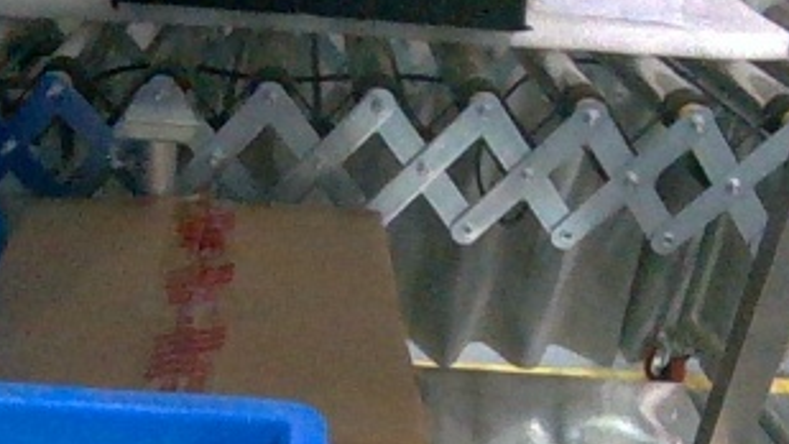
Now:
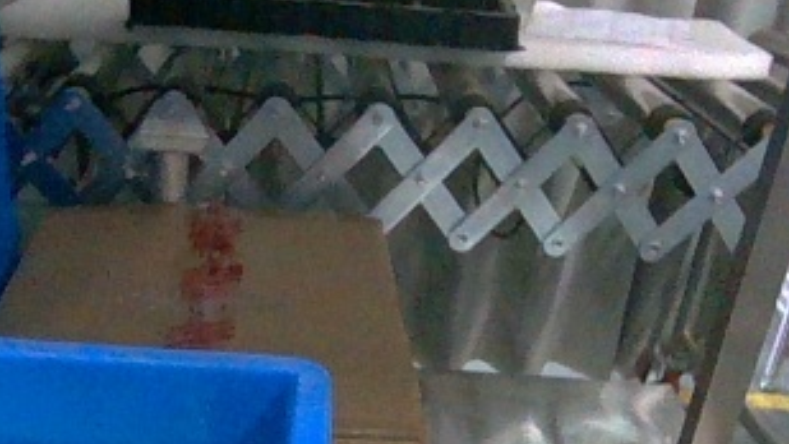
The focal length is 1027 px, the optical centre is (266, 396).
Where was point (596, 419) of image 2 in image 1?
[602, 420]
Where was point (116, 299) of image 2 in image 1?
[99, 303]
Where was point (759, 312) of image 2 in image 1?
[783, 319]
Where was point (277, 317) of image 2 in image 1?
[270, 323]
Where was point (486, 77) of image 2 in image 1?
[490, 56]
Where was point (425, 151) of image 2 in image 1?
[426, 139]
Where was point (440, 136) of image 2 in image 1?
[443, 123]
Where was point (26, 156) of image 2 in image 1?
[6, 144]
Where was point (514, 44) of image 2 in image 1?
[521, 24]
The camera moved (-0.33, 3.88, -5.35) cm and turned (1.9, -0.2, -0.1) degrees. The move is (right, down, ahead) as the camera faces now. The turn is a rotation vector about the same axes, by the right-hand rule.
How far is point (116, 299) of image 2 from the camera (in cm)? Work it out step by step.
Match in image 1: (99, 303)
Lens distortion: small
With the camera's turn undone = (99, 303) rotated by (-1.9, 0.2, 0.1) degrees = (103, 337)
Parallax in y = 337 - 299 = 38 px
Pixels from centre = 337 - 396 = -59 px
Depth = (focal length * move down - pixels from centre * move ahead) / parallax = (1027 * 3.88 - (-59) * (-5.35)) / 38 = (3984.76 - 315.65) / 38 = 3669.11 / 38 = 96.6 cm
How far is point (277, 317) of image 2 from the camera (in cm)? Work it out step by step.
Match in image 1: (270, 323)
Lens distortion: small
With the camera's turn undone = (270, 323) rotated by (-1.9, 0.2, 0.1) degrees = (274, 357)
Parallax in y = 357 - 317 = 40 px
Pixels from centre = 357 - 396 = -39 px
Depth = (focal length * move down - pixels from centre * move ahead) / parallax = (1027 * 3.88 - (-39) * (-5.35)) / 40 = (3984.76 - 208.65) / 40 = 3776.11 / 40 = 94.4 cm
